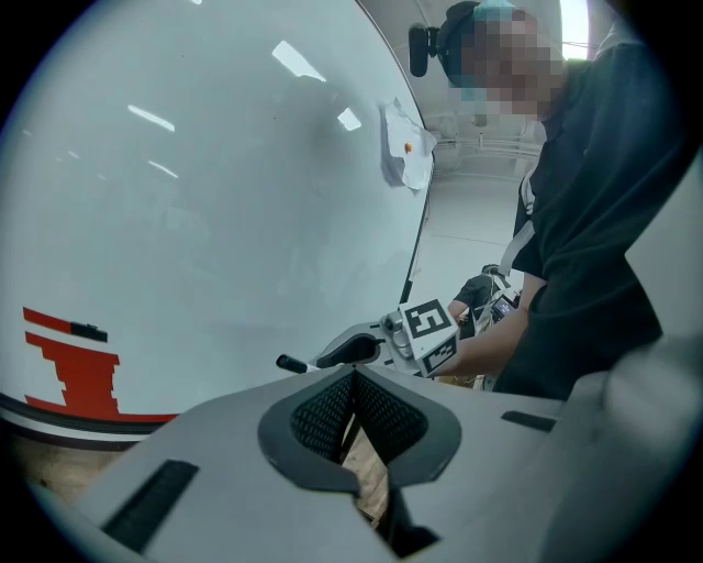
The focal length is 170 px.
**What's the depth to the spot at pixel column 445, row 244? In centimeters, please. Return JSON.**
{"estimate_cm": 187.9}

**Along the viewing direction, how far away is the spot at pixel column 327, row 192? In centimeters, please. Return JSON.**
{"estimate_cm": 22.3}

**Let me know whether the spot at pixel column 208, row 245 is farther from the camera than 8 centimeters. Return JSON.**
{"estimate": true}

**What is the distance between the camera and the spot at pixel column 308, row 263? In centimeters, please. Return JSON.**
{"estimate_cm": 22.6}

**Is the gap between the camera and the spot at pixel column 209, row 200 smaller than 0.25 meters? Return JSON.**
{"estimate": true}

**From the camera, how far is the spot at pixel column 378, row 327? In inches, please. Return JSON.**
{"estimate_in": 10.2}

